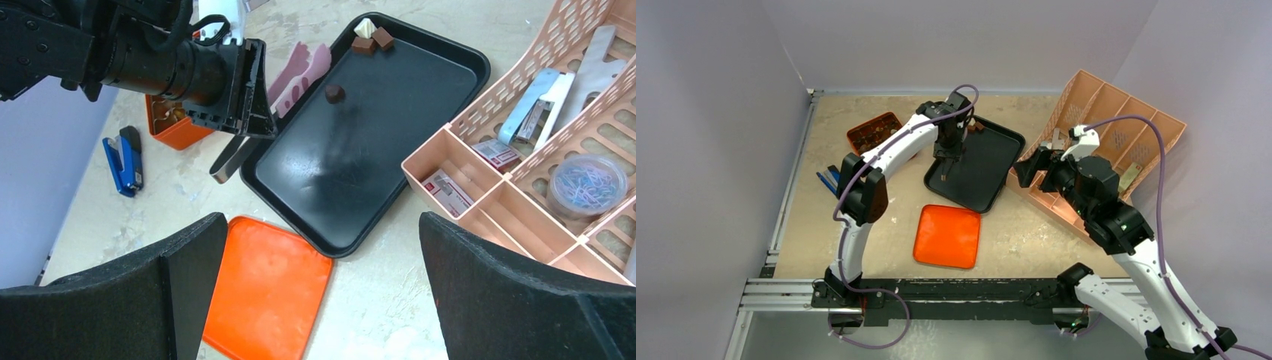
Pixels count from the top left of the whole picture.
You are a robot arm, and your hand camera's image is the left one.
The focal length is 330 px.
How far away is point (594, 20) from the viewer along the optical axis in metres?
0.38

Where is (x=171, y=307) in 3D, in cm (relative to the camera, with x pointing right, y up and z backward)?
(-4.3, -3.8, -9.6)

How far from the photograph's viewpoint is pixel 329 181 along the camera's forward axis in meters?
0.48

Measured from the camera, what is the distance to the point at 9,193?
2.154 feet

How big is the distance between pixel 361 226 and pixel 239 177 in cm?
22.9

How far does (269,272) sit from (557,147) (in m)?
0.39

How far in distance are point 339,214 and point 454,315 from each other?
35.5 cm

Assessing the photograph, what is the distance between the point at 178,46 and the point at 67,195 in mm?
665

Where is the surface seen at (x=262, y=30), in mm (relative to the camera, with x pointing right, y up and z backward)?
(-108, 293, -648)

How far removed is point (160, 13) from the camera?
247mm

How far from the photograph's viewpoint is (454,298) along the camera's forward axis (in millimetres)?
108

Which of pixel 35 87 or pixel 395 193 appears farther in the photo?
pixel 35 87

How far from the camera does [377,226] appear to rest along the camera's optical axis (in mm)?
435

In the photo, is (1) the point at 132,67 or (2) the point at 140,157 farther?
(2) the point at 140,157

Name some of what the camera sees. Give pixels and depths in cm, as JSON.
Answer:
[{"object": "orange lid", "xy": [262, 285], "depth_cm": 47.0}]

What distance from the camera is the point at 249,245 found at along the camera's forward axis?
50.1 cm

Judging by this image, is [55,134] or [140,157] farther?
[55,134]

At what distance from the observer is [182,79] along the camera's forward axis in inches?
11.48
